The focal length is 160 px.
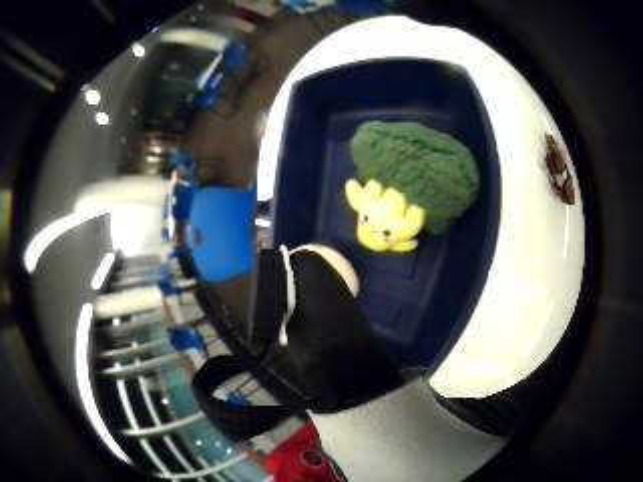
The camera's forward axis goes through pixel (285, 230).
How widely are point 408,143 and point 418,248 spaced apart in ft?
0.42

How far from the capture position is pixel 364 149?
0.14 metres

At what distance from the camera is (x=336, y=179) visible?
239 mm

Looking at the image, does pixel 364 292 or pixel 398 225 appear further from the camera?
pixel 364 292

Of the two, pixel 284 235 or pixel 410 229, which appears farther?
pixel 284 235

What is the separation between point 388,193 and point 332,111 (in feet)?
0.62

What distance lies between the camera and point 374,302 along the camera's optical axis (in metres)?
0.20

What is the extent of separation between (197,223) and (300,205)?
0.62 meters

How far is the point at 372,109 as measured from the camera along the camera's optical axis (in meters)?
0.18

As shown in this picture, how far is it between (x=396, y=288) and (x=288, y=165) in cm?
22.9

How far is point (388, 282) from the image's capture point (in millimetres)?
188

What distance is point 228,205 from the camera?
66.2 centimetres

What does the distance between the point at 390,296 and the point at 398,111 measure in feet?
0.89

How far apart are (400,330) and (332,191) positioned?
0.801ft

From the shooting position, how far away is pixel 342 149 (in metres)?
0.23

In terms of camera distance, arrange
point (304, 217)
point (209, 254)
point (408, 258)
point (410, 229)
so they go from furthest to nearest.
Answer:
point (209, 254) → point (304, 217) → point (408, 258) → point (410, 229)

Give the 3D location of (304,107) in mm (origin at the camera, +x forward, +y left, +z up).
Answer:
(198, -28, 190)

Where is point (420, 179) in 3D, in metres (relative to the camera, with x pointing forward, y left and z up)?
(0.108, -0.122, 0.047)

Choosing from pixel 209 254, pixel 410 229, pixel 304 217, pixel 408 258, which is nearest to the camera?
pixel 410 229

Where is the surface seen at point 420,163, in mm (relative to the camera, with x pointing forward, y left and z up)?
(105, -121, 61)

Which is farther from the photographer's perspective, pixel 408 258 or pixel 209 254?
pixel 209 254

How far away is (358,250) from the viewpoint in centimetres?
21.9

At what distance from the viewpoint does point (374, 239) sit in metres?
0.15
